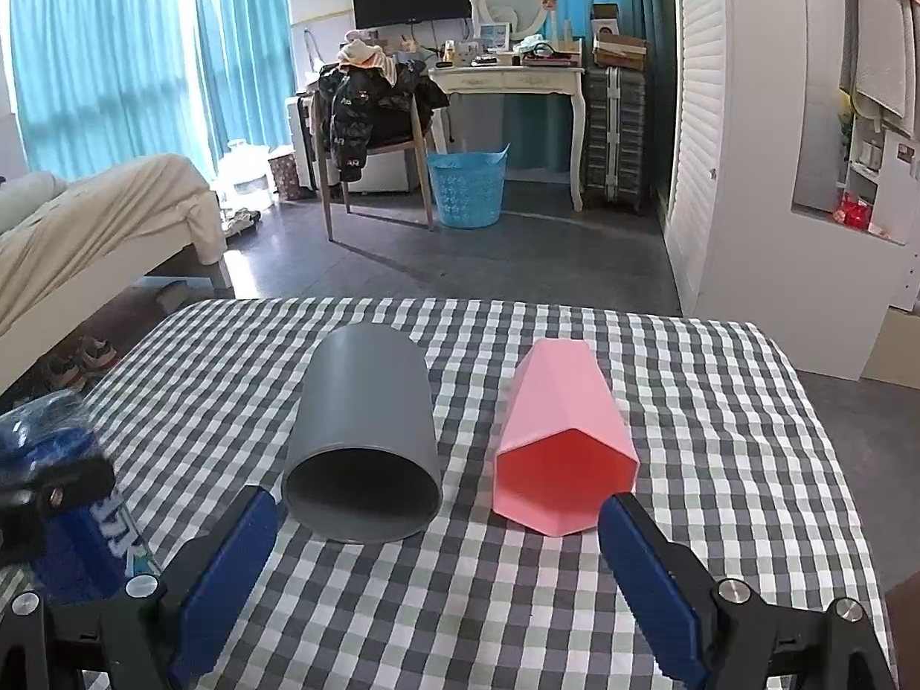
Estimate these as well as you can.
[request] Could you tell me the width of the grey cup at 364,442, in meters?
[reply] 0.065
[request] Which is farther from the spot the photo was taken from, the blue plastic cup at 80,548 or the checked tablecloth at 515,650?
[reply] checked tablecloth
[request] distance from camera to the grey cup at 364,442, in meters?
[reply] 0.176
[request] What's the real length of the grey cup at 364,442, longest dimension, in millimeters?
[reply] 117
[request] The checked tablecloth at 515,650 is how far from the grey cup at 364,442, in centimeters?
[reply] 10.8
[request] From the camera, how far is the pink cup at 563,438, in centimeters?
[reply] 17.7
